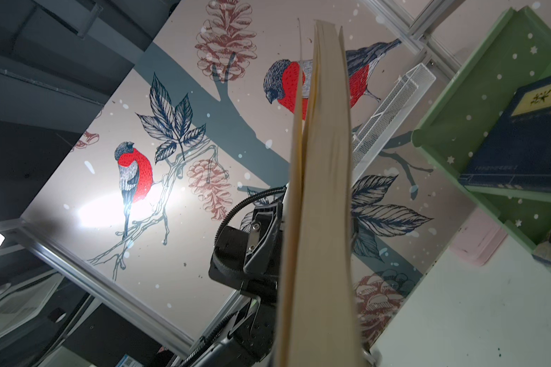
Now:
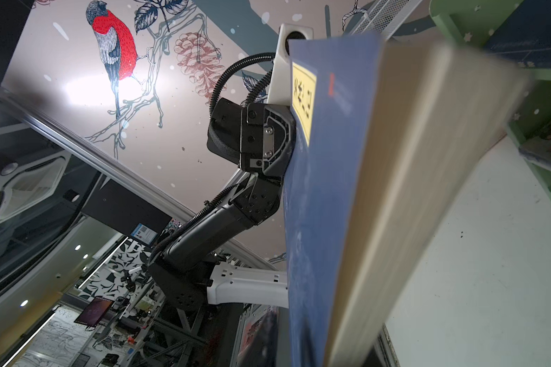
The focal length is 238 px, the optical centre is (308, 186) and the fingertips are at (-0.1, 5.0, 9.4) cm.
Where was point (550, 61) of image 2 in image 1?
[536, 186]
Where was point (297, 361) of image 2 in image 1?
out of view
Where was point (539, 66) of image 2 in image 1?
[527, 189]
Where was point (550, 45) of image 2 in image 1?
[530, 171]
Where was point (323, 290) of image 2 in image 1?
out of view
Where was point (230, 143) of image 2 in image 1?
[234, 267]
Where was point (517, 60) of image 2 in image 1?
[504, 183]
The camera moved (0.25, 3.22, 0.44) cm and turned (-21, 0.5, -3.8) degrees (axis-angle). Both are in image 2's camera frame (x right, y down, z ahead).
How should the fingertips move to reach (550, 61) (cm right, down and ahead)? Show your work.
Same point in image 1: (536, 186)
Lens distortion: small, but non-square pixels can throw off triangulation
Estimated depth: about 18.3 cm
Right of the camera: about 18.6 cm
Down from the camera: about -9.1 cm
From the fingertips = (right, down, depth) - fingertips = (18.6, -9.1, 18.3) - (-0.1, 5.0, 9.4) = (18.7, -14.1, 8.9) cm
Between the fingers? no
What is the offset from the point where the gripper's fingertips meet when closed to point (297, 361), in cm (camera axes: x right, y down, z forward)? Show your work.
Same point in image 1: out of view, so can't triangulate
Estimated depth: about 9.0 cm
Right of the camera: about -0.4 cm
Down from the camera: about 6.2 cm
From the fingertips = (right, down, depth) - fingertips = (-0.4, 6.2, 9.0) - (-0.1, 5.0, 9.4) = (-0.3, 1.2, -0.4) cm
Between the fingers? yes
